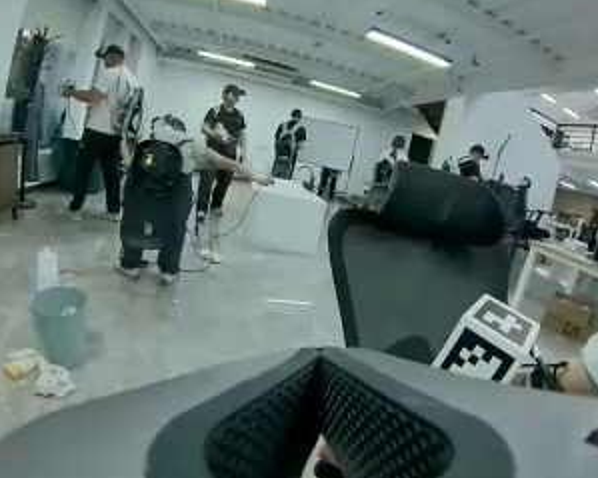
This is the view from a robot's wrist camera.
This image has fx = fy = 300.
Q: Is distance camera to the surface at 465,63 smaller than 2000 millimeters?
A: no
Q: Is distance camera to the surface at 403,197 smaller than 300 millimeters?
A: no
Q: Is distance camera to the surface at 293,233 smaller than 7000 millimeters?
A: yes
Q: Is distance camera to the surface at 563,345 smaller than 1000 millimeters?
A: no
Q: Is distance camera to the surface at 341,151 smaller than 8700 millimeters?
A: yes
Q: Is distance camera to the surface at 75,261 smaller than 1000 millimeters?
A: no
